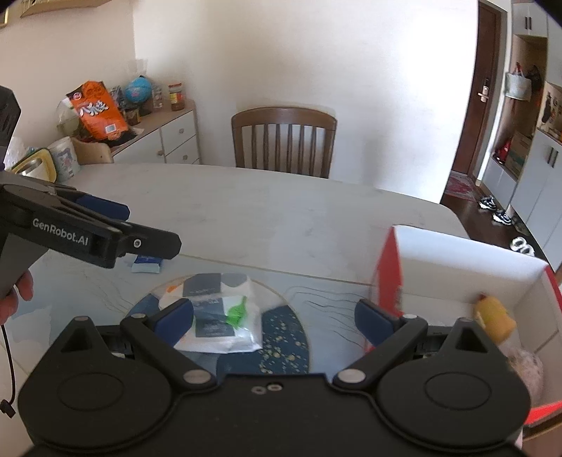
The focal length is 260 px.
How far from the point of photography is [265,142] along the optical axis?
43.98 inches

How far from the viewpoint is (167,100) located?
1.102m

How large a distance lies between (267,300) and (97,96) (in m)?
0.774

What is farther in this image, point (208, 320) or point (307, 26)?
point (307, 26)

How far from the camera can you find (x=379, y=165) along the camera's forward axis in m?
1.135

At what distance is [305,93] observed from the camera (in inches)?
39.44

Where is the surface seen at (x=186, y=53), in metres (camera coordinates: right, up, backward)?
(-0.420, 0.881, -0.950)

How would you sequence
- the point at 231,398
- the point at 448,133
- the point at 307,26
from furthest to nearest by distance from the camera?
the point at 448,133 > the point at 307,26 > the point at 231,398

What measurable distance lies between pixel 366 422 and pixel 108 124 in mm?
938

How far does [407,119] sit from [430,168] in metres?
0.267

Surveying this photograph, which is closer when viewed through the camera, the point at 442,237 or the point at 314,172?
the point at 442,237

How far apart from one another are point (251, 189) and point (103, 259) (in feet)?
1.467

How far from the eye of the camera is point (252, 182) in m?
0.561

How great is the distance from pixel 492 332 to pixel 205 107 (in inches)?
52.29

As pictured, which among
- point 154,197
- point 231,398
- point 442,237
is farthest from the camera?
point 154,197

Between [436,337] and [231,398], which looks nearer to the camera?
[231,398]

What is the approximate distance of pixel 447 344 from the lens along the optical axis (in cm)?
6.2

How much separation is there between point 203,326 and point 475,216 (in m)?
2.416

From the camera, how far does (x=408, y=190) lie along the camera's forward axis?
1166 millimetres

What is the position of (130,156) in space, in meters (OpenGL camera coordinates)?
(-0.504, 0.294, -0.778)

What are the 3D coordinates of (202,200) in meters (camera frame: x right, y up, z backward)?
(-0.146, 0.081, -0.508)

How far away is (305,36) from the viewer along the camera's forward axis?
0.826m

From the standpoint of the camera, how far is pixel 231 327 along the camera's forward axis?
0.270 meters
